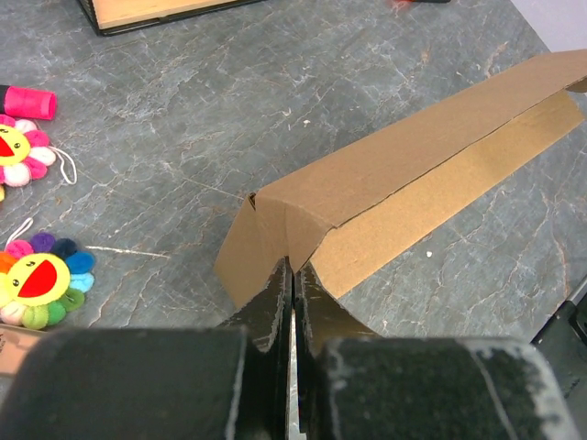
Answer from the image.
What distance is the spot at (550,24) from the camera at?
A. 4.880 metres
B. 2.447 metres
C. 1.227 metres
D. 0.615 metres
D
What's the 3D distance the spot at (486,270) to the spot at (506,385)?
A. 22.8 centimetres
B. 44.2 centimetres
B
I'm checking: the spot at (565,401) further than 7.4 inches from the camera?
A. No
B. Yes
B
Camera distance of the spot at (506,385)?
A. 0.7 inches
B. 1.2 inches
B
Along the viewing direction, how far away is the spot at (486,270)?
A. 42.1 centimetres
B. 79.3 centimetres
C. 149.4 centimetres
A
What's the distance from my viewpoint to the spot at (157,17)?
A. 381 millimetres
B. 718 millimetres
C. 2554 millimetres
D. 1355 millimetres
A
